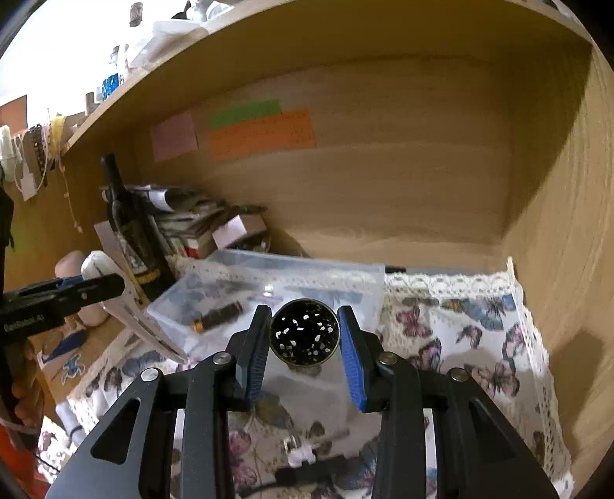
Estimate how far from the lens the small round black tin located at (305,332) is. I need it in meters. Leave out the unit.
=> 0.114
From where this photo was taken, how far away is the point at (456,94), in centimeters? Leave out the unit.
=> 23.6
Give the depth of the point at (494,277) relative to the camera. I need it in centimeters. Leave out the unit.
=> 27.2
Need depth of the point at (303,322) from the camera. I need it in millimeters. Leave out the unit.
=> 116
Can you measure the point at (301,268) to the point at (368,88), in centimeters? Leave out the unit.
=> 27.8
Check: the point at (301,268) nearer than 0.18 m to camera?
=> No.
